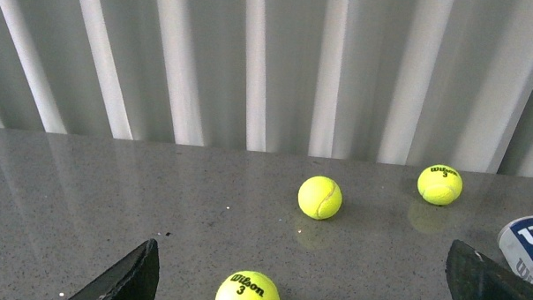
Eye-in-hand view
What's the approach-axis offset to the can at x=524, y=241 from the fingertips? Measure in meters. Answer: 0.237 m.
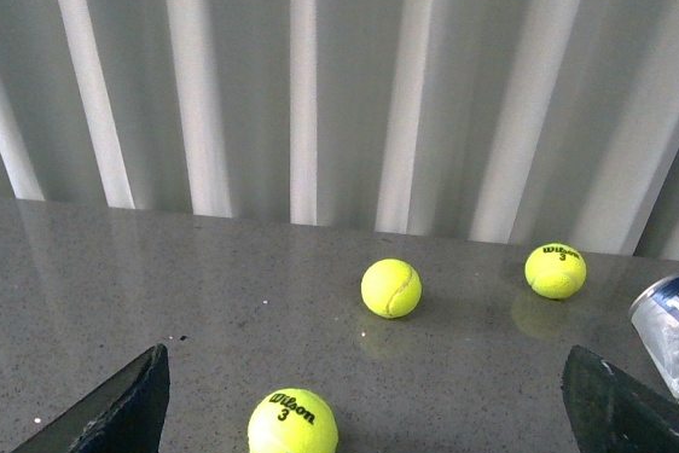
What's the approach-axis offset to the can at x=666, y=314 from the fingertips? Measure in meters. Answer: 0.260 m.
